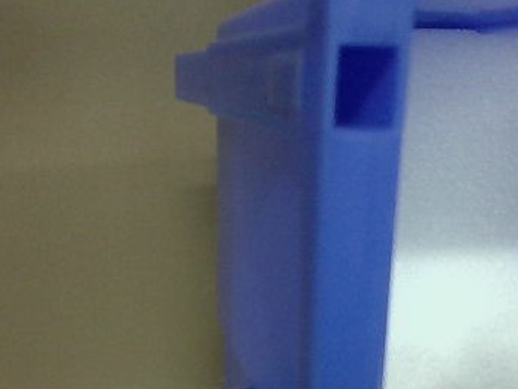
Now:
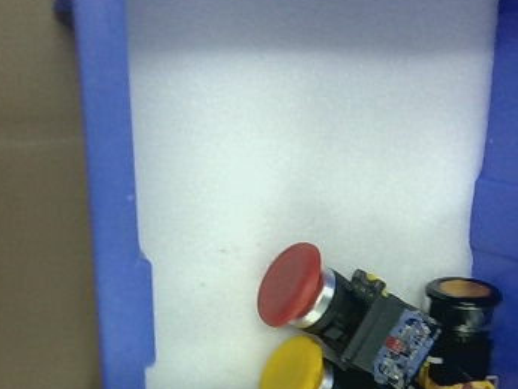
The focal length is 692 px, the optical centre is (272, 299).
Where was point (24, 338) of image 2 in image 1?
[151, 53]
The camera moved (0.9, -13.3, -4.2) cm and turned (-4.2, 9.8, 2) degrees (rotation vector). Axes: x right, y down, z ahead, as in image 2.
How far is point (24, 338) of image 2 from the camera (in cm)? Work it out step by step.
In image 1: (151, 53)
Lens distortion: small
Without the rotation = (151, 53) rotated by (4.2, -9.8, -2) degrees = (8, -13)
Parallax in y = -13 - 338 = -351 px
Pixels from centre = -13 - 299 = -312 px
Depth = (focal length × move down - pixels from centre × move ahead) / parallax = (692 × (-13.3) - (-312) × (-4.2)) / (-351) = (-9203.6 - 1310.4) / (-351) = -10514 / (-351) = 30.0 cm
